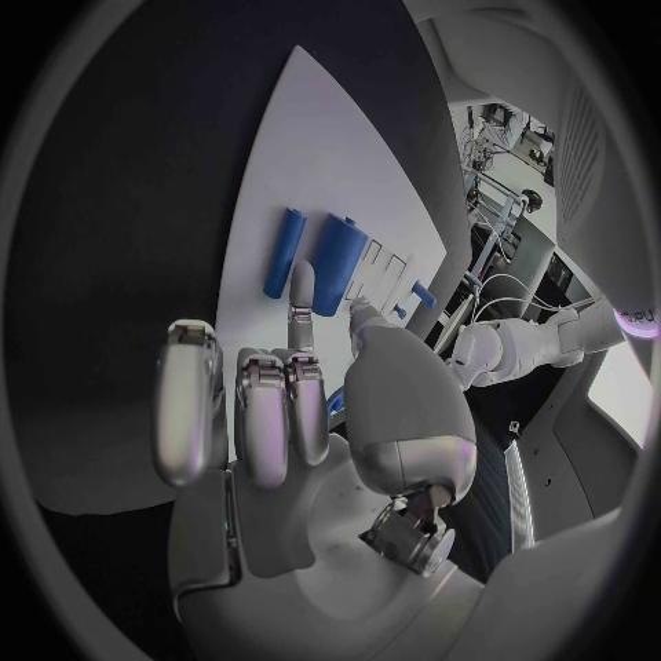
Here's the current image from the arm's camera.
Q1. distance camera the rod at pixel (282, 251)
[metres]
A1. The rod at pixel (282, 251) lies at roughly 0.112 metres from the camera.

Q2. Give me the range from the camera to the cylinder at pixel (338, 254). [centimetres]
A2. From the viewpoint of this photo, the cylinder at pixel (338, 254) is 12.3 centimetres away.

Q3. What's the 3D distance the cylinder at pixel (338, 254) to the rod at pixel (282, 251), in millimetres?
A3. The cylinder at pixel (338, 254) and the rod at pixel (282, 251) are 37 millimetres apart.

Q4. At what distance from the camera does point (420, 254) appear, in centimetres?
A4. Along the camera's viewing axis, point (420, 254) is 25.7 centimetres out.

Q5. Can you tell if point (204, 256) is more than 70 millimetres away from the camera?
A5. Yes

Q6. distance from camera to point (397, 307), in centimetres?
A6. The camera sees point (397, 307) at a depth of 28.0 centimetres.

